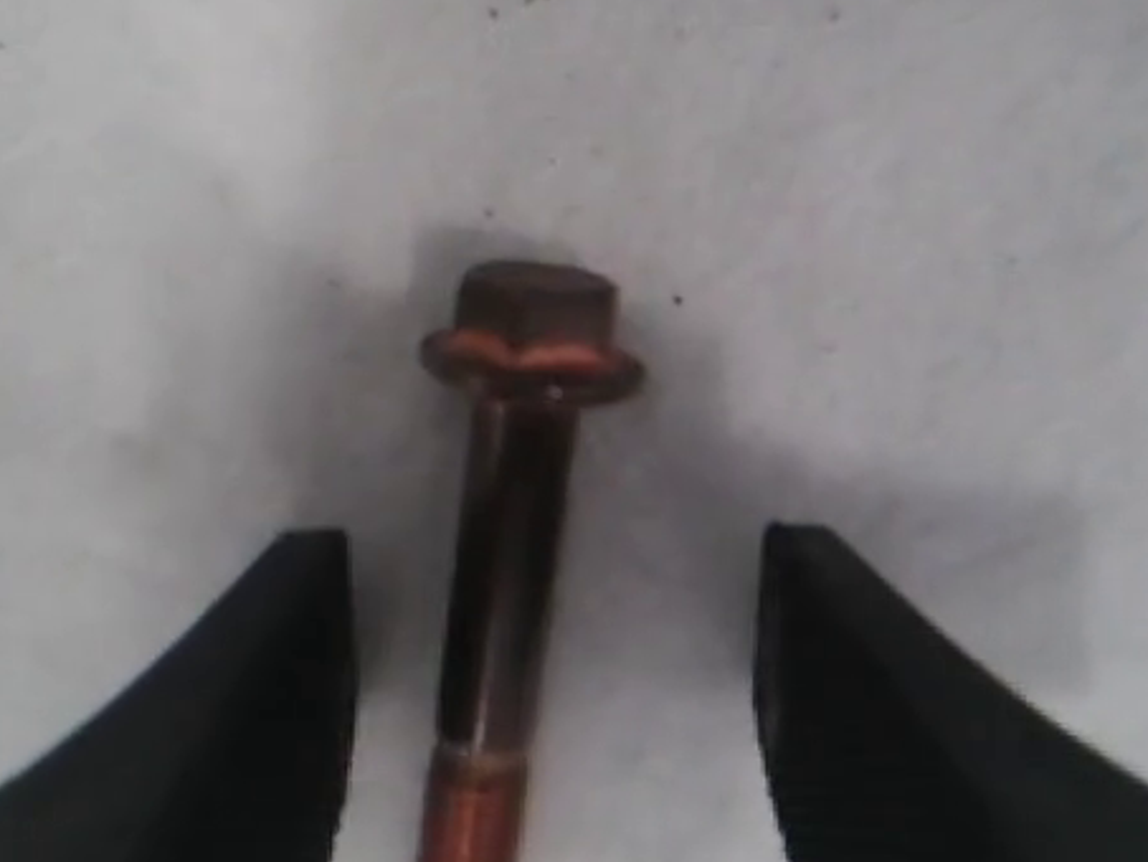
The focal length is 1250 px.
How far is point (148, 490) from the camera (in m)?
0.123
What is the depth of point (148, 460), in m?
0.123
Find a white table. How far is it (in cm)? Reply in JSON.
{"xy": [59, 59], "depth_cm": 11.8}
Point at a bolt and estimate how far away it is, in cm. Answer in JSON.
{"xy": [505, 566], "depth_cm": 11.5}
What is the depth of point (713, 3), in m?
0.120
